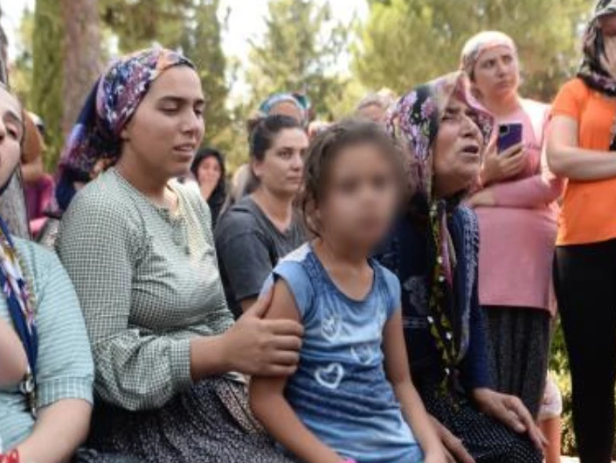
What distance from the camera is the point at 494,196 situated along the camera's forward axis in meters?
3.28

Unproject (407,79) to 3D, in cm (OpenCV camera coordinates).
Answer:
(274, -423, 2061)

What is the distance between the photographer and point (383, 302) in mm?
2058

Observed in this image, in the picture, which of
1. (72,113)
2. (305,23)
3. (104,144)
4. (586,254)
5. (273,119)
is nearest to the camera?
(104,144)

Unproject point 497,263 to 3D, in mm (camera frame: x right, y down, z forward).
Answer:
(823, 143, 3245)

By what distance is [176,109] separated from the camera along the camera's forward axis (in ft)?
6.96

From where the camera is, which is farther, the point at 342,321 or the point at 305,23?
the point at 305,23

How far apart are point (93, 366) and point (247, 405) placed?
0.48 m

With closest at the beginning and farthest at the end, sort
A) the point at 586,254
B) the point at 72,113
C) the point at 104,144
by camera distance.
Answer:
1. the point at 104,144
2. the point at 586,254
3. the point at 72,113

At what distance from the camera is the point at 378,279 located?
2.09 metres

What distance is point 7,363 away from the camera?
5.10ft

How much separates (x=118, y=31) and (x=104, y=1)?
61cm

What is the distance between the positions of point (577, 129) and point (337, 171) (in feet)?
5.39

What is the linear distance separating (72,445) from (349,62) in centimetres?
2105

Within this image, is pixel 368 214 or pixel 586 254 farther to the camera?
pixel 586 254

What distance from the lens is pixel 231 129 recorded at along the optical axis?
26.9 meters

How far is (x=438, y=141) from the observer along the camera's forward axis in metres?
2.41

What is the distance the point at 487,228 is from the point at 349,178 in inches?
58.5

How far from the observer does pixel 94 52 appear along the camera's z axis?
1156 centimetres

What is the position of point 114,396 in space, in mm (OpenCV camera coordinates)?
(-499, 427, 1824)

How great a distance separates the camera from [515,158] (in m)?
3.26

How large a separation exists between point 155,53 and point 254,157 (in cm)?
155

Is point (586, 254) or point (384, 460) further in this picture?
point (586, 254)
